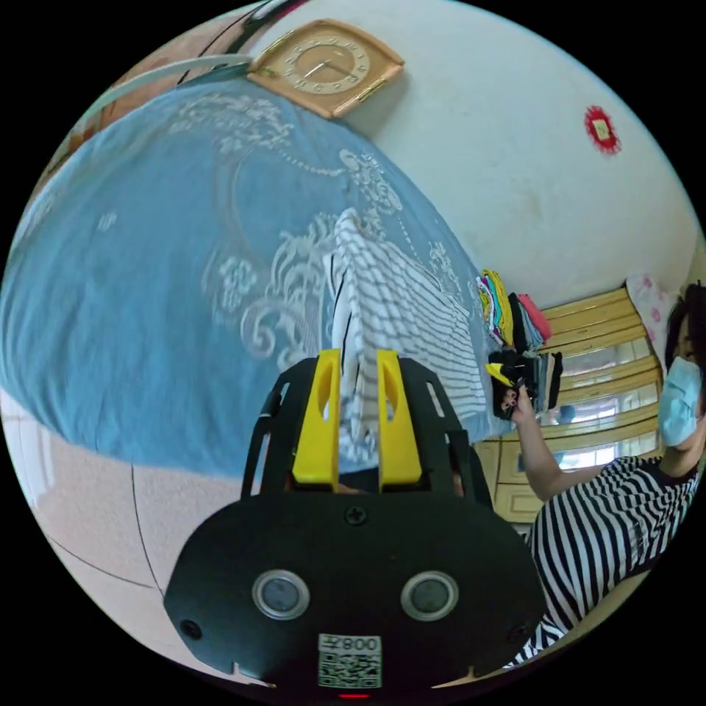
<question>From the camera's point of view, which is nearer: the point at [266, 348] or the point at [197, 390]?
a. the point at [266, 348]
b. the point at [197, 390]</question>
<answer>b</answer>
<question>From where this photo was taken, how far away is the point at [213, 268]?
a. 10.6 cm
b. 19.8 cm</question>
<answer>b</answer>
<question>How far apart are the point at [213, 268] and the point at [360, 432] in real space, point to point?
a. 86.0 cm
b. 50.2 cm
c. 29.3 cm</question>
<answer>c</answer>
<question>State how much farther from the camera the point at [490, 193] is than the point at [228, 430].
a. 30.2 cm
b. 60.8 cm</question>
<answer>b</answer>
